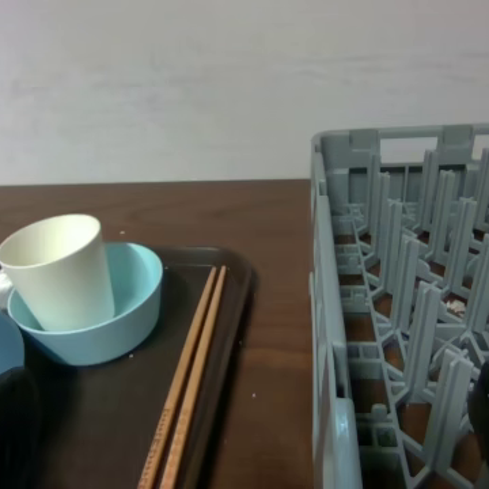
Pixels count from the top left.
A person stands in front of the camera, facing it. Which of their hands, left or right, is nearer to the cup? right
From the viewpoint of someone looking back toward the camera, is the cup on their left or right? right
